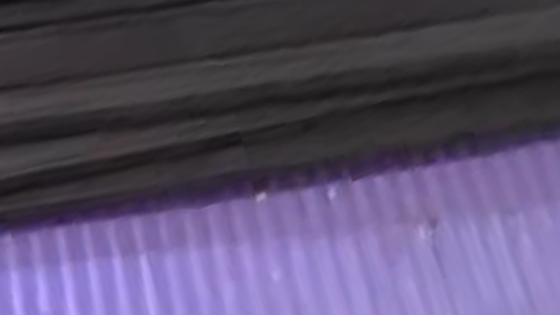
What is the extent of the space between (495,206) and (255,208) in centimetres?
9.1

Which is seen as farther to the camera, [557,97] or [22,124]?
[557,97]

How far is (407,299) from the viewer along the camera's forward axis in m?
0.456

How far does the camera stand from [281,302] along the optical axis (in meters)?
0.449

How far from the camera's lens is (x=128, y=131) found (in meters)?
0.435

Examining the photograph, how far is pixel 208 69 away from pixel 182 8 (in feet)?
0.079

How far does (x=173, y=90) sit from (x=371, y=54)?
0.075 m

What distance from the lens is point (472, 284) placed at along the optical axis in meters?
0.460

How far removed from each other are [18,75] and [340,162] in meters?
0.126

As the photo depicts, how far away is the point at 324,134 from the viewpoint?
1.508 feet

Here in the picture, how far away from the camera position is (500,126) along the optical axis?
0.478m

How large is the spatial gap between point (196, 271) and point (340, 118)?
0.256ft

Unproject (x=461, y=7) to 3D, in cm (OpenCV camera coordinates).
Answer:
(6.7, -5.6, 46.4)

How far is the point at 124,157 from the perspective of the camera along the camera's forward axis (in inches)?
17.25

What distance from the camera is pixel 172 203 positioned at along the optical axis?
455 millimetres

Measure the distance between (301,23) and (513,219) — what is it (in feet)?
0.361

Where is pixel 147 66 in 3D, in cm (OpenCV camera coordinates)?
(-4.8, -3.3, 43.9)

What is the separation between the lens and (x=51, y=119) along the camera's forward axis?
43.0cm

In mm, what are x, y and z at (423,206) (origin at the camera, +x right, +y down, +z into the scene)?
(54, 19, 472)
